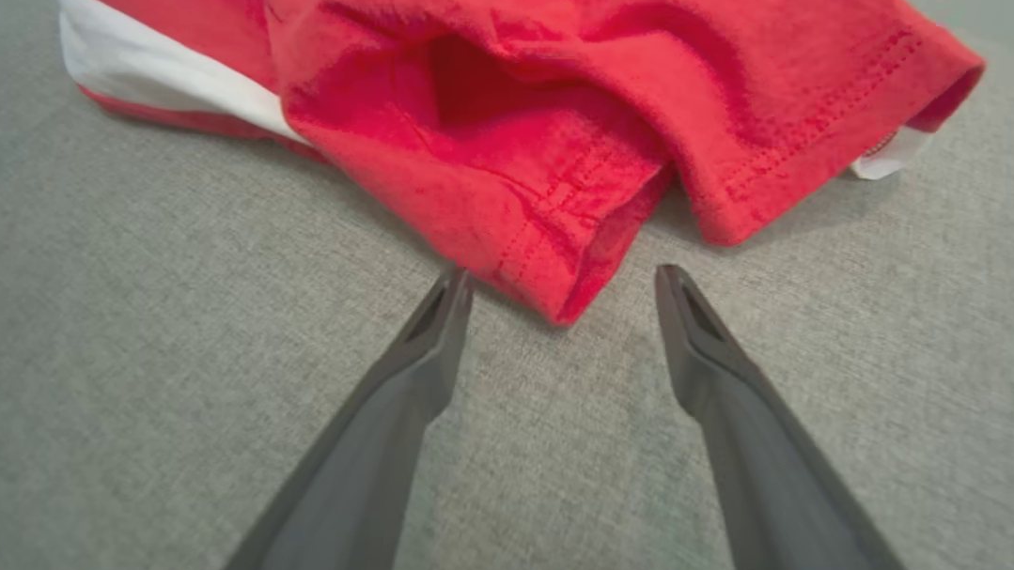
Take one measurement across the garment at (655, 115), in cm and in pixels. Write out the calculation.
Real size ≈ 25.9 cm
Edges: (131, 115), (950, 115)
Apparent size = 950 − 131 = 819 px
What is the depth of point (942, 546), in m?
0.10
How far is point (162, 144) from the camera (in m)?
0.16
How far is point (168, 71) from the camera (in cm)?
13.9
